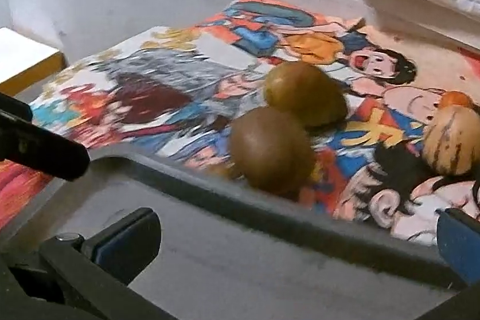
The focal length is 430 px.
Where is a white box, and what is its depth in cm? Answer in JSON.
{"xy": [4, 61], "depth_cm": 90.4}
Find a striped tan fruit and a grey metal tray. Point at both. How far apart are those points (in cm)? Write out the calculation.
Striped tan fruit: at (455, 141), depth ≈ 30.0 cm
Grey metal tray: at (237, 253), depth ≈ 23.4 cm
Difference in the image plane ≈ 16.1 cm
Depth difference = 30.0 − 23.4 = 6.6 cm
Distance = √(difference in the image plane² + depth difference²) = √(16.1² + 6.6²) = 17.4 cm
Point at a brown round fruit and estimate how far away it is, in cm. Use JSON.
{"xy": [274, 147], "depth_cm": 27.5}
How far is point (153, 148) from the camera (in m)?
0.317
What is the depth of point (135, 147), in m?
0.275
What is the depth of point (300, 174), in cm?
27.7
